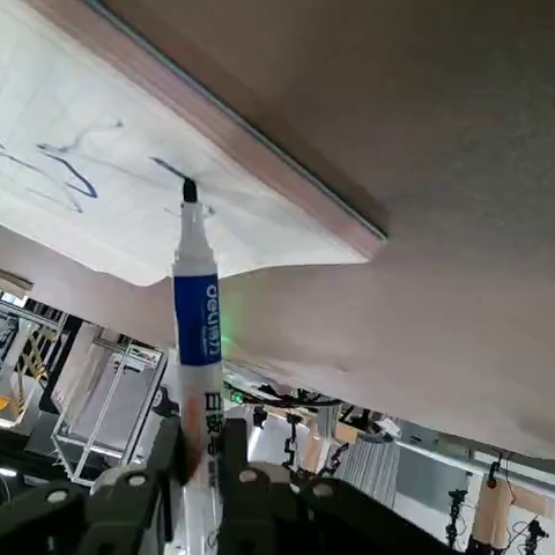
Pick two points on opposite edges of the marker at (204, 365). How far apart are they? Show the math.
Actual size ≈ 1.2 cm
Opposite edges: (180, 367), (221, 364)
Size in pixels = √((221 - 180)² + (367 - 364)²) = 41 px
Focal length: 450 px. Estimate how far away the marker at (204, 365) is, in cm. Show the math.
Depth = focal length · actual size / size in pixels = 450 · 1.2 / 41 = 13.2 cm
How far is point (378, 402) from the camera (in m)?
0.605
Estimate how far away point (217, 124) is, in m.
0.111
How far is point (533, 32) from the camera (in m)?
0.068
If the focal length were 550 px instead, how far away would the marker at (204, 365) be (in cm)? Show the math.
Depth = focal length · actual size / size in pixels = 550 · 1.2 / 41 = 16.1 cm
